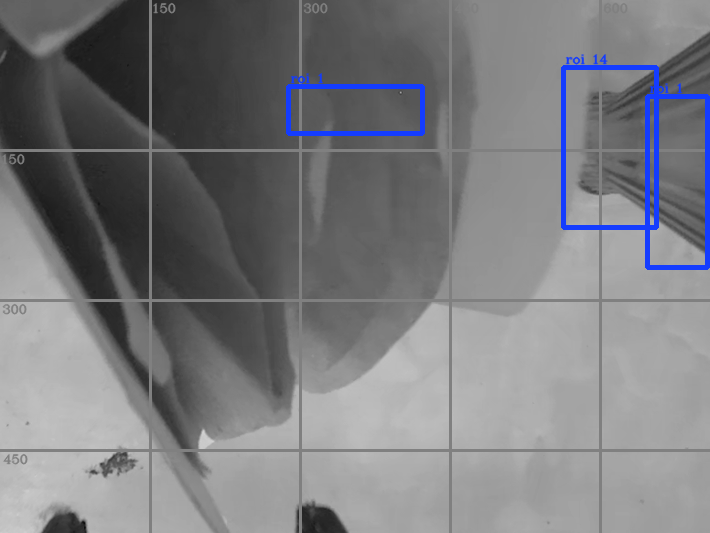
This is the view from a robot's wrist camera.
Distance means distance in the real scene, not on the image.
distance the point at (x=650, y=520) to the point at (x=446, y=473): 9 cm.
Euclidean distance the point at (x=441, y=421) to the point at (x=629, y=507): 9 cm.
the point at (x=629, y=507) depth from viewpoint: 26 cm.
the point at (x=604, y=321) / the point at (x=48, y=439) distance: 18 cm.
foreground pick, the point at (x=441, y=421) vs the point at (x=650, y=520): The point at (x=441, y=421).
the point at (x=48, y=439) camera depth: 15 cm.
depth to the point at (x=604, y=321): 24 cm.
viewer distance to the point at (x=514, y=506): 23 cm.
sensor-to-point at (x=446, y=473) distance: 22 cm.
